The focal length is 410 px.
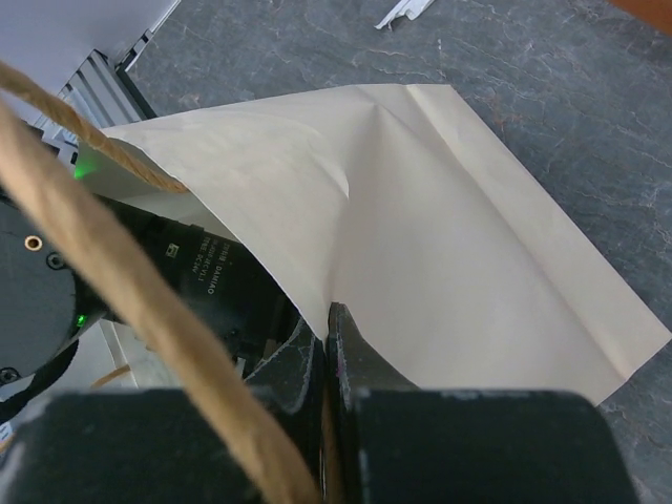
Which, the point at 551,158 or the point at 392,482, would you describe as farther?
the point at 551,158

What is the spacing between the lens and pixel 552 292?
33.8cm

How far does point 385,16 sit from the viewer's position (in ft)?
1.56

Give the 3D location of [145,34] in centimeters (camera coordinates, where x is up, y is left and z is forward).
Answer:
(35.2, 30.3, 65.3)

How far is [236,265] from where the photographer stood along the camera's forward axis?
194mm

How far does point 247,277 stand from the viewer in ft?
0.63

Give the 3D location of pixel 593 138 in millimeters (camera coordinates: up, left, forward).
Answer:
(108, -244, 381)

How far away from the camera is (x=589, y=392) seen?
1.069ft

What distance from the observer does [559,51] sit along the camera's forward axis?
40.1 cm

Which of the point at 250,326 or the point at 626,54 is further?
the point at 626,54

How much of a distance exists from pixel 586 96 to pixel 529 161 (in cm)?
7.9

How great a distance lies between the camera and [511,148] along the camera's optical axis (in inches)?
16.02

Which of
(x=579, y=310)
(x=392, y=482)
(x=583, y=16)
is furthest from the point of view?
(x=583, y=16)

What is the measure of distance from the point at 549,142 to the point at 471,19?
16.2 cm

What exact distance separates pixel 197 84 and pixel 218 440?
2.054 ft

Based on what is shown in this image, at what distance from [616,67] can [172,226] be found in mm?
422

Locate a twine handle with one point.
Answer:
(135, 299)

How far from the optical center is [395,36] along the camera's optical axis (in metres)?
0.47
